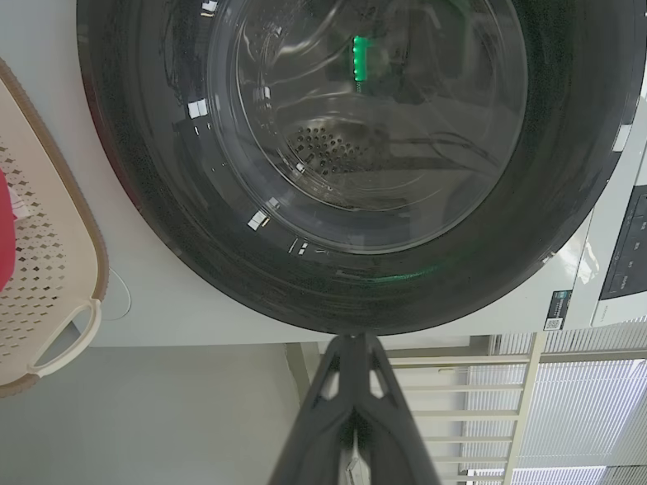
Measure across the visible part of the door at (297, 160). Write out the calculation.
Actual span ~ 46.6 cm
Edges: (110, 160), (616, 160)
Span in pixels = 616 - 110 = 506 px
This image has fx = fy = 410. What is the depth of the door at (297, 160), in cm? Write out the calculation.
Distance = focal length * actual span / span in pixels = 410 * 46.6 / 506 = 37.8 cm
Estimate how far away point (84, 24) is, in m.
0.322
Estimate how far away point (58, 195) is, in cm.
42.4
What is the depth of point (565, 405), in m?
1.891
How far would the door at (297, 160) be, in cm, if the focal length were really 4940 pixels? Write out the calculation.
Distance = focal length * actual span / span in pixels = 4940 * 46.6 / 506 = 454.9 cm
